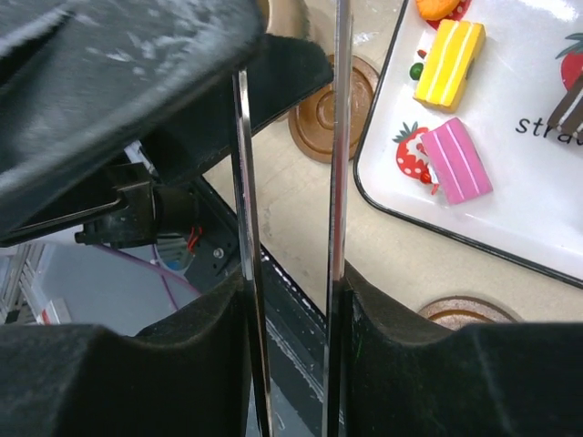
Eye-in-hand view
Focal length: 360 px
The off-center distance of the white strawberry-print tray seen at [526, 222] from the gripper centerline is 18.7 centimetres right.
To line the gripper up with the brown saucer seen at [311, 122], it needs to move 1.6 centimetres right.
Measured along the approach axis, the fingertips are short of the brown saucer seen at [311, 122] by 24.4 centimetres.
